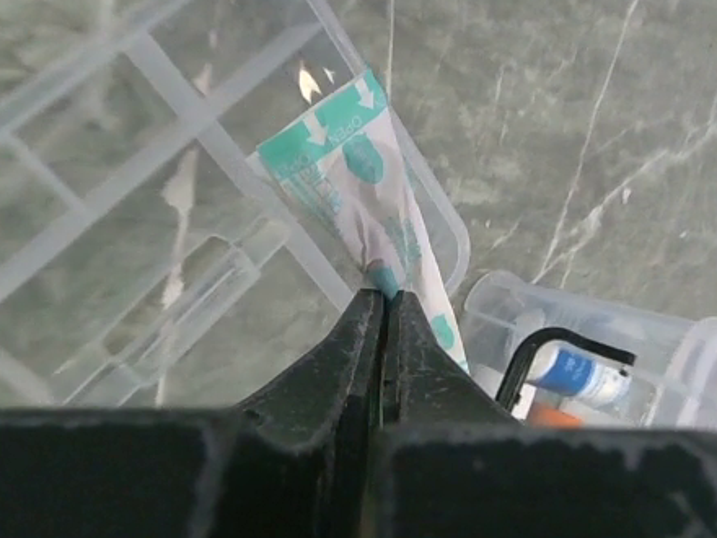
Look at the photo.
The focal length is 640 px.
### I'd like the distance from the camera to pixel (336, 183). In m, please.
0.137 metres

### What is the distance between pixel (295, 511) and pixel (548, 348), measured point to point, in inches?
10.4 inches

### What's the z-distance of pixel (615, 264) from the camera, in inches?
14.6 inches

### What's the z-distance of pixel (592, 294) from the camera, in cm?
36.3 centimetres

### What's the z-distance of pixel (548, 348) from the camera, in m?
0.296 metres

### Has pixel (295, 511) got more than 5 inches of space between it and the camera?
no

